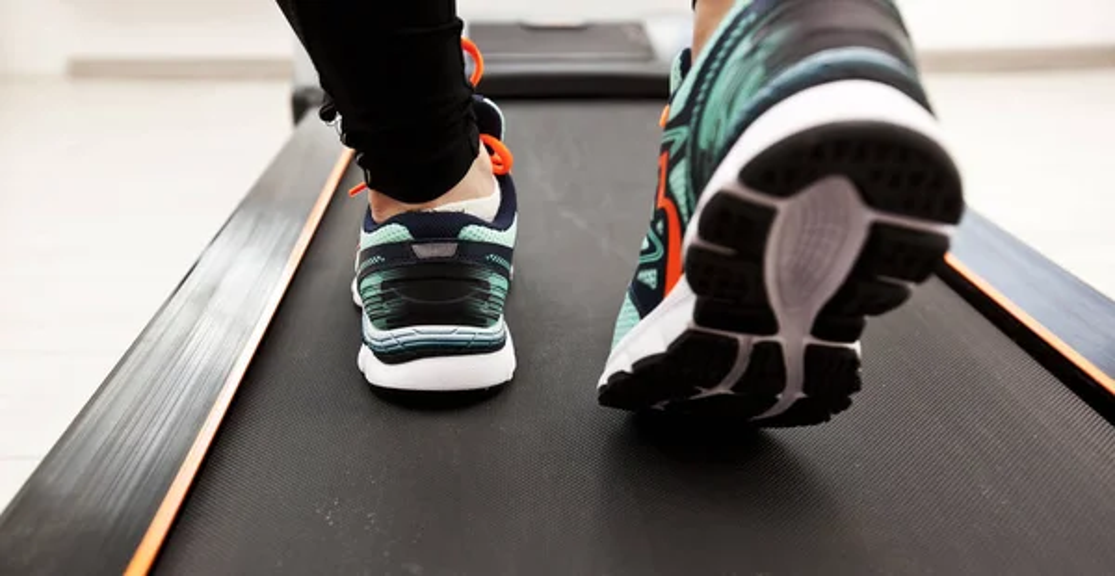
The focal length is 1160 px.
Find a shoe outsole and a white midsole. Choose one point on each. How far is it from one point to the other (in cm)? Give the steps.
Shoe outsole: at (744, 285), depth: about 49.2 cm
White midsole: at (792, 233), depth: about 48.0 cm
Difference across the image: about 2.8 cm
Depth difference = 49.2 - 48.0 = 1.2 cm
Distance = sqrt(difference across the image^2 + depth difference^2) = sqrt(2.8^2 + 1.2^2) = 3.0 cm
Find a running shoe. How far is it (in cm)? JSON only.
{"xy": [439, 287], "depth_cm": 65.5}
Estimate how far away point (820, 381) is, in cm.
53.6
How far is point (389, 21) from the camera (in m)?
0.566
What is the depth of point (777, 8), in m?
0.511
